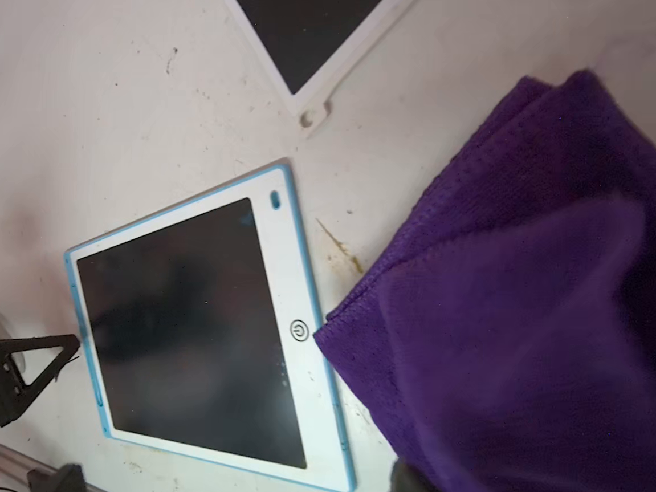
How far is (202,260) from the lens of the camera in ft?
0.894

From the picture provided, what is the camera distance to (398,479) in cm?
9.3

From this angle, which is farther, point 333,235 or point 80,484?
point 333,235

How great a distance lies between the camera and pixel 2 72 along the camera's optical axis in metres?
0.384

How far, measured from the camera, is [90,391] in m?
0.369

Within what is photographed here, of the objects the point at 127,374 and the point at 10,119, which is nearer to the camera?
the point at 127,374

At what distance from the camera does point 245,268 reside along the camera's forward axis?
0.255 m

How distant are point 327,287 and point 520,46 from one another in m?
0.135

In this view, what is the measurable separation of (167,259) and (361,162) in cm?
17.1

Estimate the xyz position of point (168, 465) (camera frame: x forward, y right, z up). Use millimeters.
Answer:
(319, -145, -188)

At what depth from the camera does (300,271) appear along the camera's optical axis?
0.779 feet

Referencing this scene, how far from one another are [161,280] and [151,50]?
166 mm

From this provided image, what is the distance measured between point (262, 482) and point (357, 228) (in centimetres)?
18.9

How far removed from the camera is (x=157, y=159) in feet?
0.934

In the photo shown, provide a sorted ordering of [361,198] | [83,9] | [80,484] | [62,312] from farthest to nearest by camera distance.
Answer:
[62,312] > [83,9] > [361,198] > [80,484]

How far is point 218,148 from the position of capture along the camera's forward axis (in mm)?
257

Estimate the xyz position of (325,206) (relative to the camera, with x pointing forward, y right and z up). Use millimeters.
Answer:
(227, -3, 21)

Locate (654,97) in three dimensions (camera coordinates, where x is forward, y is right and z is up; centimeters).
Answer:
(16.7, 11.2, 4.8)

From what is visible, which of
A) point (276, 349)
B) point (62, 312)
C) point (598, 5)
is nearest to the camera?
point (598, 5)

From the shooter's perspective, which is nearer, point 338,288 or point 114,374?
point 338,288

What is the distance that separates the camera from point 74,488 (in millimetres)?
74

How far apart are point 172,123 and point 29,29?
0.238m

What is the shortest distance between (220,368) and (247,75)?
0.626 feet
